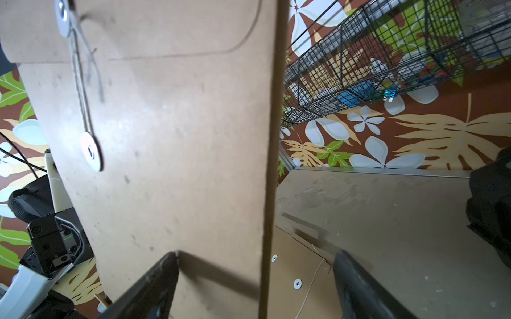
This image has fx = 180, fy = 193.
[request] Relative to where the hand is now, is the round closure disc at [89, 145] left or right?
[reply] The answer is left.
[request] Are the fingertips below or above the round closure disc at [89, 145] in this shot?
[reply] The fingertips appear below the round closure disc at [89, 145] in the shot.
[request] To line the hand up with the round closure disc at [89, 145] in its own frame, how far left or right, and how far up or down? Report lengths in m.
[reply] Go 0.111 metres left and 0.042 metres up.
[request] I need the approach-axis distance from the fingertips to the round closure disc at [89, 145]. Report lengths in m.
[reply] Still 0.047 metres.
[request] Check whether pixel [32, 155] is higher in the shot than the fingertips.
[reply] Yes.
